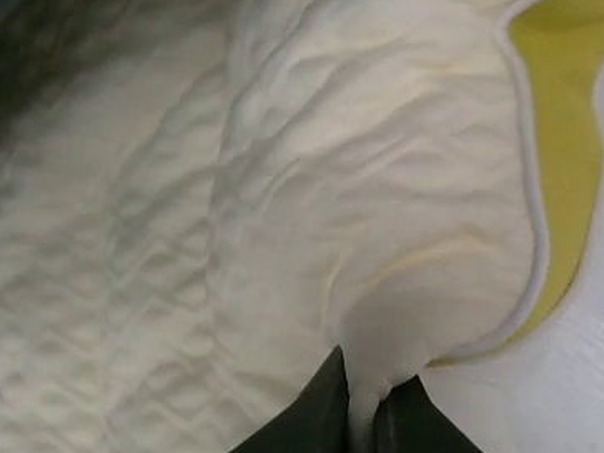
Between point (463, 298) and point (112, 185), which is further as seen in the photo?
point (112, 185)

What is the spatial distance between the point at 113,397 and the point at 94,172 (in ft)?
0.306

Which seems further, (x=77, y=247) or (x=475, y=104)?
(x=77, y=247)

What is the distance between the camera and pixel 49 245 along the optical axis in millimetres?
291

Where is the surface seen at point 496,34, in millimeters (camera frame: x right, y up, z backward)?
(47, 47, -158)

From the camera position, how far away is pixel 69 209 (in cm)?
29.1

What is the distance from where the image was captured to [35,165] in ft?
0.974

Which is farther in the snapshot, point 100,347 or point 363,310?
point 100,347

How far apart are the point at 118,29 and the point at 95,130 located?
0.138ft

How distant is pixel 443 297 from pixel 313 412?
41 mm

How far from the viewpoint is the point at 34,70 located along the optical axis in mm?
298

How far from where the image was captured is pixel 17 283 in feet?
0.956

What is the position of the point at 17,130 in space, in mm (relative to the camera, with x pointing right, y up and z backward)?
(-119, 40, -301)

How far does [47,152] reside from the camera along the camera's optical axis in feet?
0.970

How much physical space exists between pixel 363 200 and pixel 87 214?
17.3 cm

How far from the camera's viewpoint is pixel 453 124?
5.88 inches

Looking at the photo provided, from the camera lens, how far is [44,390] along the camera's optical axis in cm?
27.3

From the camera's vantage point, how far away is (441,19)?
0.160 meters

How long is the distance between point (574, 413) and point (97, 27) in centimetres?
25.1

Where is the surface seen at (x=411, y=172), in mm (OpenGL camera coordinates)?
(25, 12, -147)

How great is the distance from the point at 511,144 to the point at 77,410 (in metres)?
0.200
